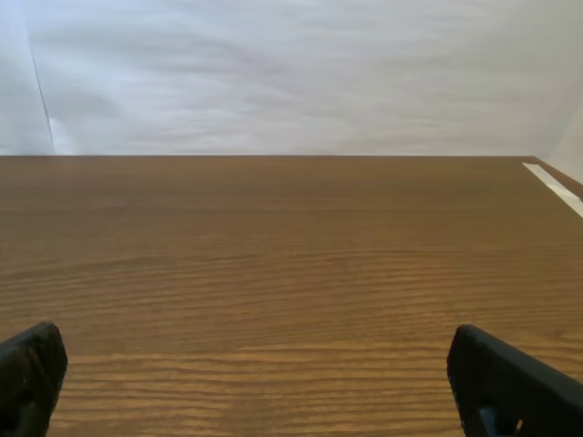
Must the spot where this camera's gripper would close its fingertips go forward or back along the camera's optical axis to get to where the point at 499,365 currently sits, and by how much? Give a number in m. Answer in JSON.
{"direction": "back", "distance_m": 0.018}

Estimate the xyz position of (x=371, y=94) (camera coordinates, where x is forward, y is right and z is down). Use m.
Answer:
(0.629, 0.121, -0.192)

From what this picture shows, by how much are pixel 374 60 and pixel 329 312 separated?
410 millimetres

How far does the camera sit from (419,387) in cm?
30.2

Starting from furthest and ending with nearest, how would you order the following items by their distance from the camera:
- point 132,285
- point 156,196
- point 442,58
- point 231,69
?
point 442,58
point 231,69
point 156,196
point 132,285

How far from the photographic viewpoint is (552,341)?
35.8cm

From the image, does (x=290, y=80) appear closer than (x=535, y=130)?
Yes

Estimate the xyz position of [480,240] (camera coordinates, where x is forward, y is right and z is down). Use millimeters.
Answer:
(486, 220, 27)

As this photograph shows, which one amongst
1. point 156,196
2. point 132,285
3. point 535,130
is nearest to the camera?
point 132,285

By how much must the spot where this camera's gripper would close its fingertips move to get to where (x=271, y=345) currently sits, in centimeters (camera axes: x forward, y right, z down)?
(22.1, -0.8, 7.1)

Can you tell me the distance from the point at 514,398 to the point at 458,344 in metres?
0.020

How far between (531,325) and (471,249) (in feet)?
0.377

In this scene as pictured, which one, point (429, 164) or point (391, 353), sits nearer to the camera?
point (391, 353)

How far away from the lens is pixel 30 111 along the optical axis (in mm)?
545

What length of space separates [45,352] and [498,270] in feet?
1.466

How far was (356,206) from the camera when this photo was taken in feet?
1.741

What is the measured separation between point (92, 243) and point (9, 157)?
0.965 feet

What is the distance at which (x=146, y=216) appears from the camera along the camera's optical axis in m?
0.464

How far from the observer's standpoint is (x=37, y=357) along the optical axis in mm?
84

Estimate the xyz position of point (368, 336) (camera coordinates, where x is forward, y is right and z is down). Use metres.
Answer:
(0.339, 0.064, 0.100)

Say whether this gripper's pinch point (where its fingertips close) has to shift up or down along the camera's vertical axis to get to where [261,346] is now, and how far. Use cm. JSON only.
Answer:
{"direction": "down", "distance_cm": 7.1}

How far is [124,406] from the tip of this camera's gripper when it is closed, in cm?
21.6

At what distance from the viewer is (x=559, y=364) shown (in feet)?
1.102

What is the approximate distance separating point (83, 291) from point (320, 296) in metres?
0.219

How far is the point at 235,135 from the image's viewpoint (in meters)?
0.623

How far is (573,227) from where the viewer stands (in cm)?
53.5
